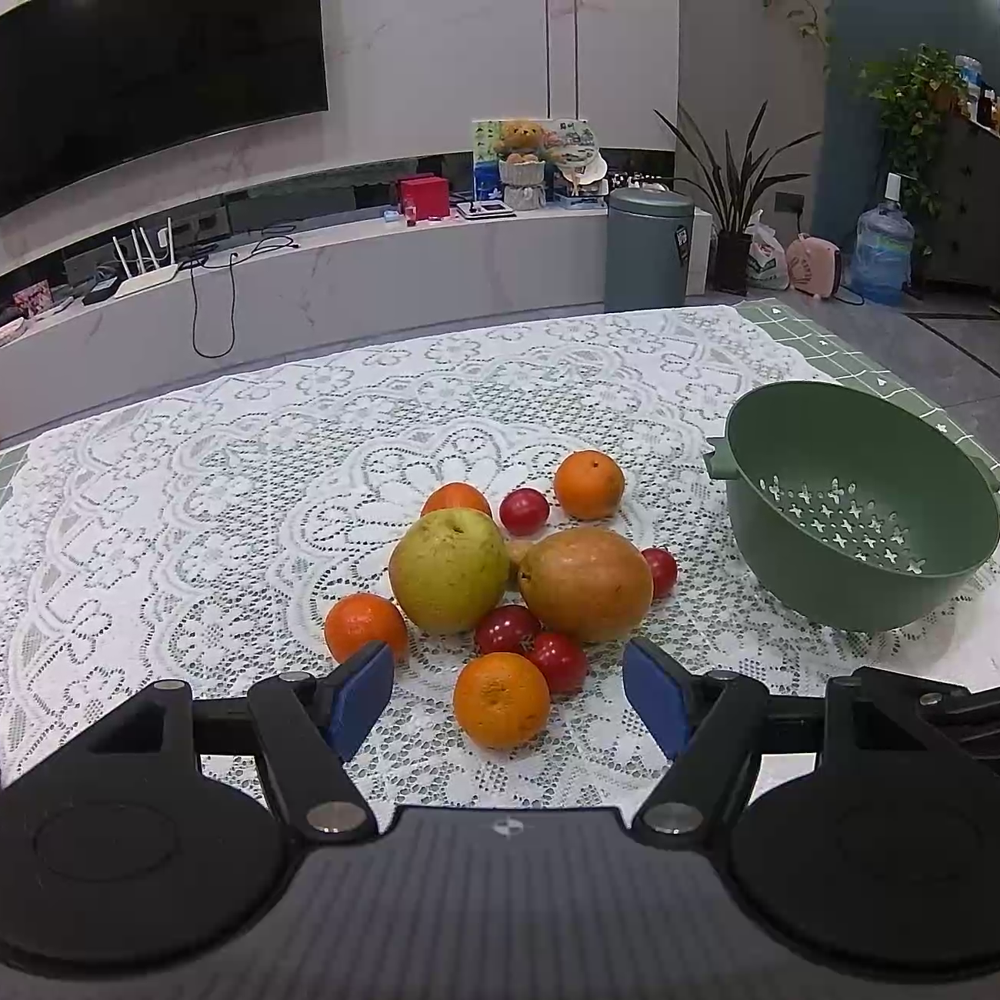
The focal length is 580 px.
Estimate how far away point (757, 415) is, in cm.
36.6
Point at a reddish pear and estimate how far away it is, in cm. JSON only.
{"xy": [588, 584], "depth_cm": 27.7}
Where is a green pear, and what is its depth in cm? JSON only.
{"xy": [449, 571], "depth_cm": 27.8}
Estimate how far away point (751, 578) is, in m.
0.34
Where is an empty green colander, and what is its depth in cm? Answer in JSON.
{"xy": [859, 501], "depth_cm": 38.7}
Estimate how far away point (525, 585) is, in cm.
29.3
